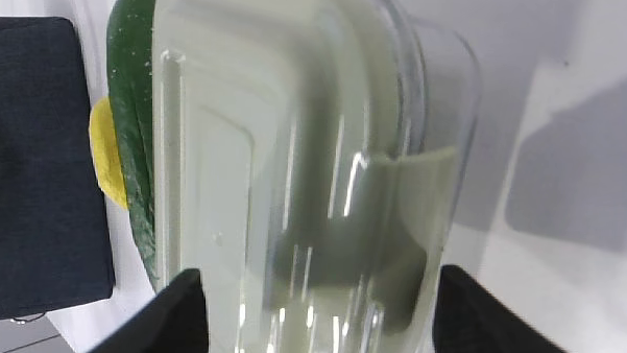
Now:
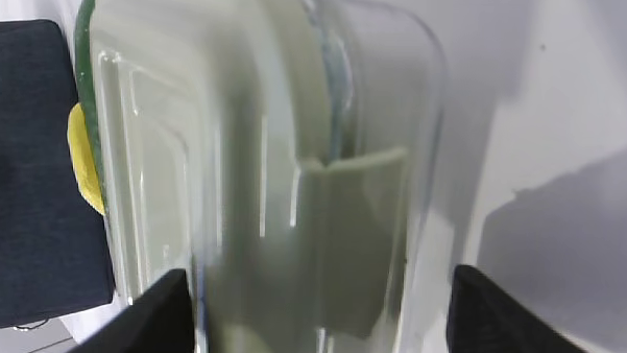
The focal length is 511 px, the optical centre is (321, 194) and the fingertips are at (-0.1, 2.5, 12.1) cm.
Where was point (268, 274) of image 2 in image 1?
[331, 249]
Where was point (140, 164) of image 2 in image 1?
[194, 155]
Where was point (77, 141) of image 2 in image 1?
[100, 135]
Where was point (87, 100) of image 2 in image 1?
[116, 96]
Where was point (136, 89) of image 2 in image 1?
[199, 83]
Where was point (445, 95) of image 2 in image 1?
[480, 104]
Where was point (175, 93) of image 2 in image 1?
[246, 92]
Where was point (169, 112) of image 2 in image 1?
[236, 109]
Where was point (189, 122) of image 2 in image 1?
[259, 119]
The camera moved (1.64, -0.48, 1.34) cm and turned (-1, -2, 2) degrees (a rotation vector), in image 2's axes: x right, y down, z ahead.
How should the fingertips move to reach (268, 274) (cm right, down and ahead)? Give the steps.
Same point in image 1: (331, 249)
Lens distortion: small
Corrected for the turn = (331, 249) rotated by (1, 2, -2) degrees = (351, 239)
Parallax in x = 351 − 268 = 83 px
Pixels from centre = 351 − 321 = 30 px
Depth = (focal length × move right − pixels from centre × move ahead) / parallax = (511 × 1.64 − 30 × 1.34) / 83 = (838.04 − 40.2) / 83 = 797.84 / 83 = 9.6 cm
Right of the camera = (x − centre x) × depth / focal length = (268 − 321) × 9.6 / 511 = -1.0 cm
Down from the camera = (y − centre y) × depth / focal length = (274 − 194) × 9.6 / 511 = 1.5 cm
From the fingertips = (right, down, depth) − fingertips = (-1.0, 1.5, 9.6) − (-0.1, 2.5, 12.1) = (-0.9, -1.0, -2.5) cm
Between the fingers? no
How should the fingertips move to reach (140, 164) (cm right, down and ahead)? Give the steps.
Same point in image 1: (194, 155)
Lens distortion: small
Corrected for the turn = (194, 155) rotated by (1, 2, -2) degrees = (211, 150)
Parallax in x = 211 − 140 = 71 px
Pixels from centre = 211 − 321 = -110 px
Depth = (focal length × move right − pixels from centre × move ahead) / parallax = (511 × 1.64 − (-110) × 1.34) / 71 = (838.04 − (-147.4)) / 71 = 985.44 / 71 = 13.9 cm
Right of the camera = (x − centre x) × depth / focal length = (140 − 321) × 13.9 / 511 = -4.9 cm
Down from the camera = (y − centre y) × depth / focal length = (164 − 194) × 13.9 / 511 = -0.8 cm
From the fingertips = (right, down, depth) − fingertips = (-4.9, -0.8, 13.9) − (-0.1, 2.5, 12.1) = (-4.8, -3.3, 1.8) cm
Between the fingers? no
